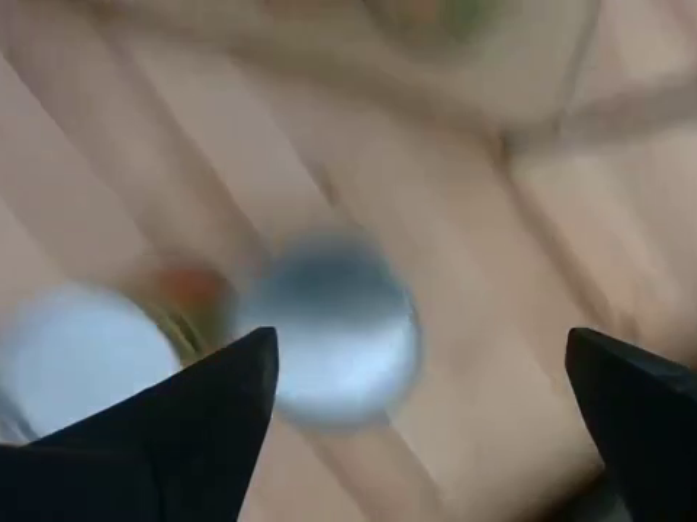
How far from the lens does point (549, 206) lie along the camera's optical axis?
0.863 feet

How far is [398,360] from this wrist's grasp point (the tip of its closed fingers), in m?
0.169

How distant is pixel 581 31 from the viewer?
0.826ft

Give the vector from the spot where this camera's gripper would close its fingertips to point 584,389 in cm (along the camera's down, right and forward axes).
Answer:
(0.9, 3.1, -1.2)

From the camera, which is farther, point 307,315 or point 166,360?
point 307,315

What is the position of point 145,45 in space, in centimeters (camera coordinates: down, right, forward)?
(-11.1, -10.3, 24.9)

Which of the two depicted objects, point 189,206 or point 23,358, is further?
point 189,206

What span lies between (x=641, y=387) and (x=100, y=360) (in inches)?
6.34

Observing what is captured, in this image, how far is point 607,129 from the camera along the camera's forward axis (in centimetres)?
25.9

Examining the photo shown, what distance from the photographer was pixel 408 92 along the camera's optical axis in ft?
0.832

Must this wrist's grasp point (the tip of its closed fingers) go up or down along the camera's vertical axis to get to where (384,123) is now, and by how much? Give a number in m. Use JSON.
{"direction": "up", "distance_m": 0.094}

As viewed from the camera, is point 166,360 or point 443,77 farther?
point 443,77

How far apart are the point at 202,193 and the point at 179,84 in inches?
2.24

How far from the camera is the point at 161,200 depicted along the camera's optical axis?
0.851 ft

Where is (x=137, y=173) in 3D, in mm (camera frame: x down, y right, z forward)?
(-46, -111, 257)

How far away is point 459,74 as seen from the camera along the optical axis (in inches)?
9.94

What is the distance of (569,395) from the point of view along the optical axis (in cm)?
27.5

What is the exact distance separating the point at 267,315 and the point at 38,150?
0.145 metres

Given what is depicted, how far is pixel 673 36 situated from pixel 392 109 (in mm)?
169

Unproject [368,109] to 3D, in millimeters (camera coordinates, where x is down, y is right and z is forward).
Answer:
(-82, 11, 255)

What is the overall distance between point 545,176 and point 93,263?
254mm

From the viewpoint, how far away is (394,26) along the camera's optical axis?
0.817 ft

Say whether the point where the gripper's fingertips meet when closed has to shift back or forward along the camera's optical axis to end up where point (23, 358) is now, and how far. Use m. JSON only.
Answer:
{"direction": "forward", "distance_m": 0.057}

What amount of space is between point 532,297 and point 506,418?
75 millimetres

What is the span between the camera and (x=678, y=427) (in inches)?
2.70
